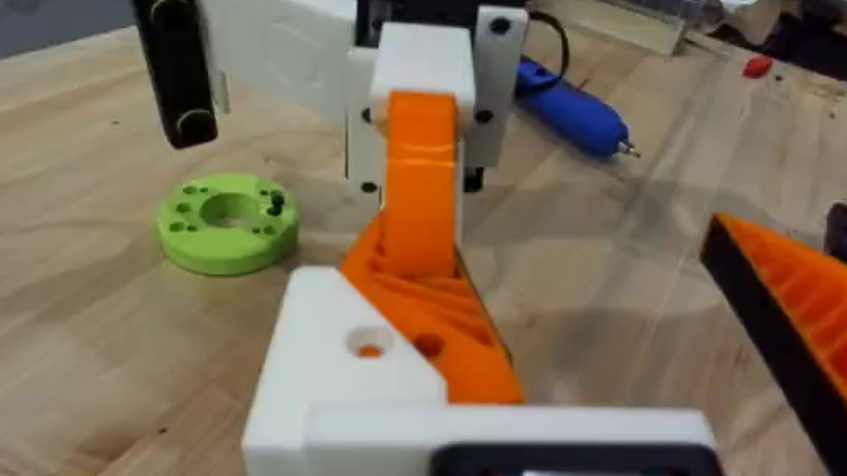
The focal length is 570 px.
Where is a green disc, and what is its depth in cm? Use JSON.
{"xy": [229, 213], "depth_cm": 40.1}
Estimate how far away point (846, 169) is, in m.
0.617
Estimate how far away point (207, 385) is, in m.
0.304
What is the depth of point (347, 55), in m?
0.230
